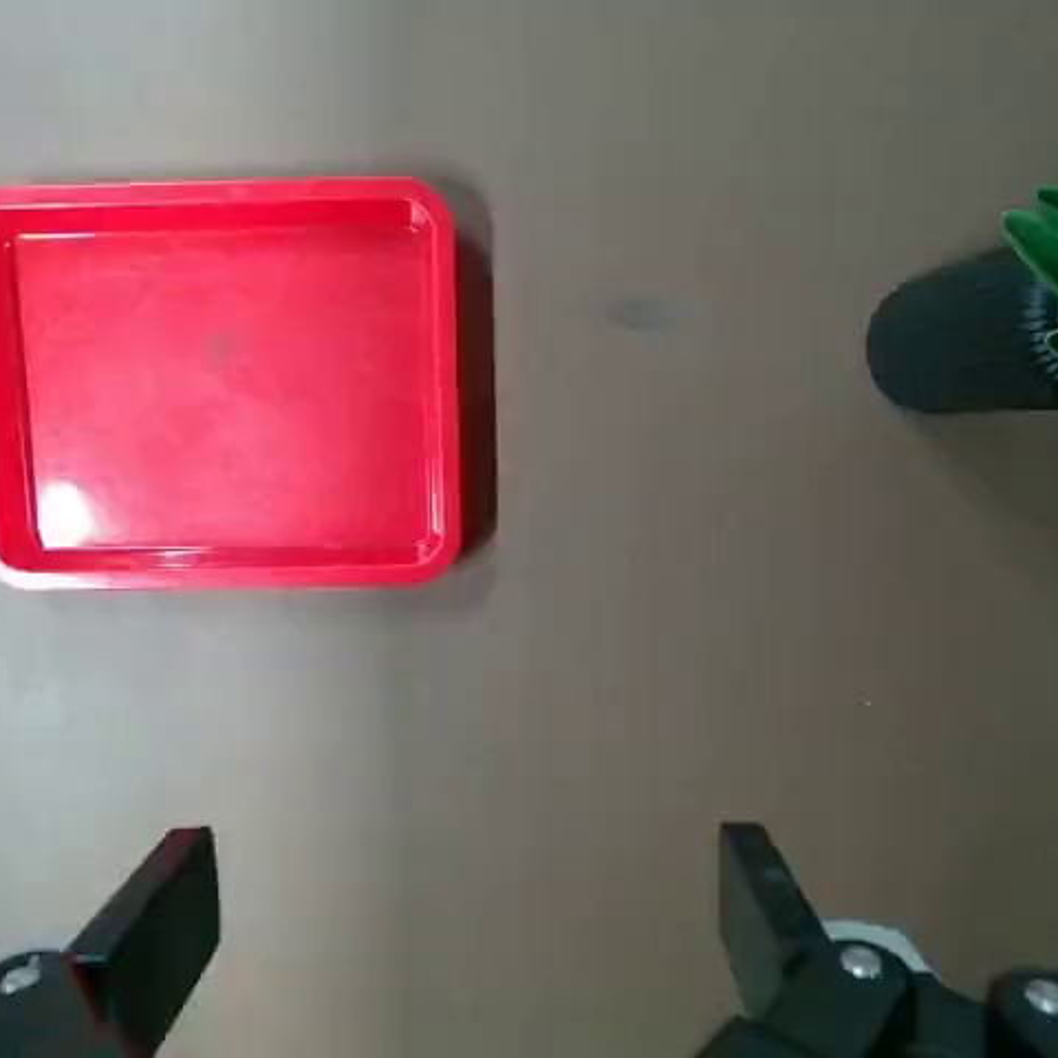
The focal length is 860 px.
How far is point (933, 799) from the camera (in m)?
0.620
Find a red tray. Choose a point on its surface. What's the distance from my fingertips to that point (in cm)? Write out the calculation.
Where the fingertips would meet: pixel (474, 831), depth ≈ 15.6 cm
Red tray: pixel (206, 380), depth ≈ 58.6 cm
Forward = object depth - fingertip depth = 58.6 - 15.6 = 43.0 cm
Right of the fingertips ≈ -20.8 cm
Down from the fingertips ≈ -16.0 cm
Distance = sqrt(forward^2 + right^2 + down^2) = sqrt(43.0^2 + (-20.8)^2 + (-16.0)^2) = 50.4 cm
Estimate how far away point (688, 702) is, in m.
0.613
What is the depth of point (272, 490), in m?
0.595
